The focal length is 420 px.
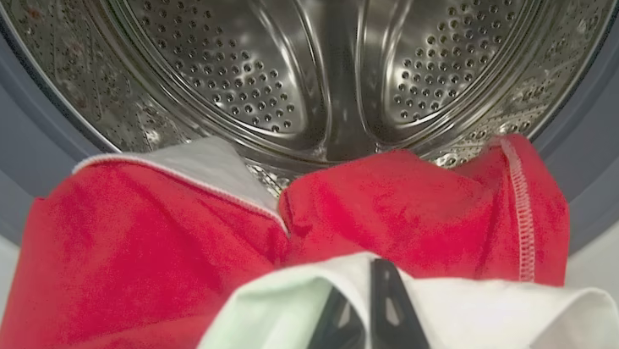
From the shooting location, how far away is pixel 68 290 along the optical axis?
0.525ft

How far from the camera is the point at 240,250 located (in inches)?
6.86

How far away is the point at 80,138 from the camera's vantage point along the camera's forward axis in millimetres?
235

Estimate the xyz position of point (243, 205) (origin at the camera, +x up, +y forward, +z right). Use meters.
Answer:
(-0.014, 0.189, -0.028)

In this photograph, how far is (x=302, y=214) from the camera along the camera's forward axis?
18.8 centimetres

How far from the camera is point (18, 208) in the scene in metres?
0.185

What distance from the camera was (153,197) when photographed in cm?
18.5

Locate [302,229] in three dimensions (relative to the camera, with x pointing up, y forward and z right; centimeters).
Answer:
(-2.5, 18.5, -0.3)

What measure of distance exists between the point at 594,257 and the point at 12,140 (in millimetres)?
267

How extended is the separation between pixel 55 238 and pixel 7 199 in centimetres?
3.0

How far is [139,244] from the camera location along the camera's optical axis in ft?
0.573

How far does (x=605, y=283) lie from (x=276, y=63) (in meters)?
0.395

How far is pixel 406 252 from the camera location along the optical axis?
164 mm

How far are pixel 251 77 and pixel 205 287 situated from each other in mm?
348

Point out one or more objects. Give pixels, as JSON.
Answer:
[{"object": "clothes", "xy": [485, 318]}]
